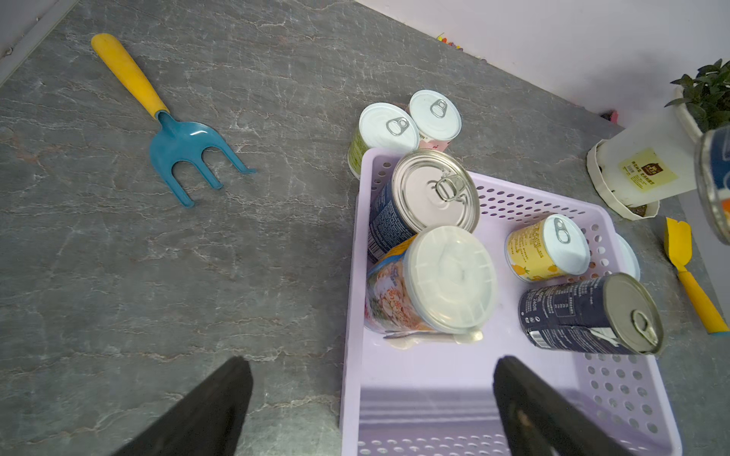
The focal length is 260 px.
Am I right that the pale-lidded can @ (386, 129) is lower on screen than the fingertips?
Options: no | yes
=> no
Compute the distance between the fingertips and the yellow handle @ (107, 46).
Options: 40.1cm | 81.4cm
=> 40.1cm
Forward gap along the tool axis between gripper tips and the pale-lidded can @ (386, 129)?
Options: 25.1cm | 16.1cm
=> 25.1cm
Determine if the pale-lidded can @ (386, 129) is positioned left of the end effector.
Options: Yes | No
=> No
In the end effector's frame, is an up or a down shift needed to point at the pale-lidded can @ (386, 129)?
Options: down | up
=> up
